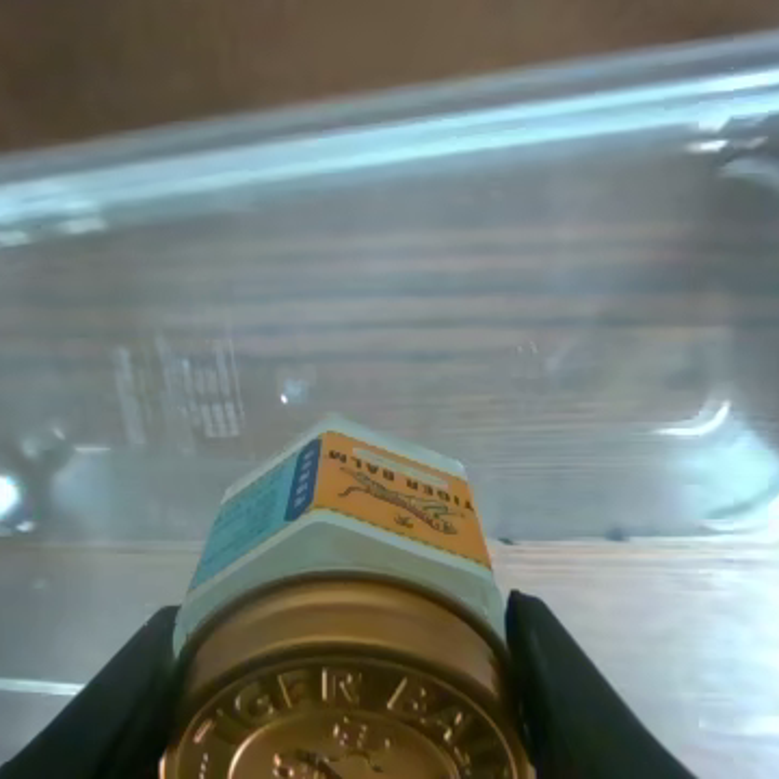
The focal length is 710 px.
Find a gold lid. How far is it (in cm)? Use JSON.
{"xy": [345, 684], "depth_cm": 6.9}
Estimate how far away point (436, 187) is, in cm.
19.3
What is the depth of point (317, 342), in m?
0.214
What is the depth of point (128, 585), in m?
0.258
